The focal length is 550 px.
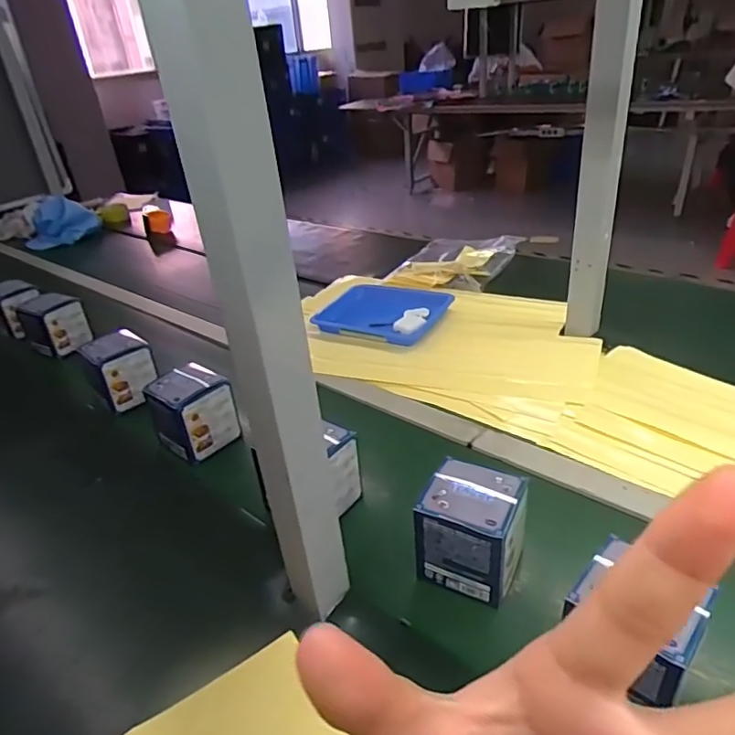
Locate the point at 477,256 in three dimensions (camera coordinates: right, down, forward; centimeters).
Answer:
(24.1, -24.3, 121.3)

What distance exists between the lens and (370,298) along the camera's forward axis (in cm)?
106.8

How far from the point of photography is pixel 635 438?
68.8cm

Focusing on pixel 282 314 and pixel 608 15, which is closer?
pixel 282 314

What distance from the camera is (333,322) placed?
1.01 meters

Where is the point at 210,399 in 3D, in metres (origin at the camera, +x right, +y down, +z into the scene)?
(-0.201, 0.042, 0.711)

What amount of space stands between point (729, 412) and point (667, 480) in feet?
0.48

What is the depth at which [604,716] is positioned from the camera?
0.12m

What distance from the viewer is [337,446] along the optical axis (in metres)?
0.58

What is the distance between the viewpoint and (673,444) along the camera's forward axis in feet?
2.18

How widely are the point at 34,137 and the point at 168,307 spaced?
0.88 m

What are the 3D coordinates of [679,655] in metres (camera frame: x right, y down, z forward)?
(0.202, 0.187, 0.359)

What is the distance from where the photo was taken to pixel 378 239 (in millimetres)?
1559

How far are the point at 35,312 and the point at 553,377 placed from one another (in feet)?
3.25

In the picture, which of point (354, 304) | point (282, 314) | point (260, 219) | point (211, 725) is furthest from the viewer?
point (354, 304)

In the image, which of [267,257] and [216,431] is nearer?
[267,257]

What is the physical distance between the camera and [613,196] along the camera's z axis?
0.77 meters

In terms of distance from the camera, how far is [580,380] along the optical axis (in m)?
0.79

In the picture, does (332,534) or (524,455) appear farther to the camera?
(524,455)

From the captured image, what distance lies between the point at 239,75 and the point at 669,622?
300 mm

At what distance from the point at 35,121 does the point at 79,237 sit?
0.62m

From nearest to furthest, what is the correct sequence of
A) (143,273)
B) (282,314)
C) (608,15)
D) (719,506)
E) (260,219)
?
(719,506)
(260,219)
(282,314)
(608,15)
(143,273)

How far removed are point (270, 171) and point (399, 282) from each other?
2.808ft
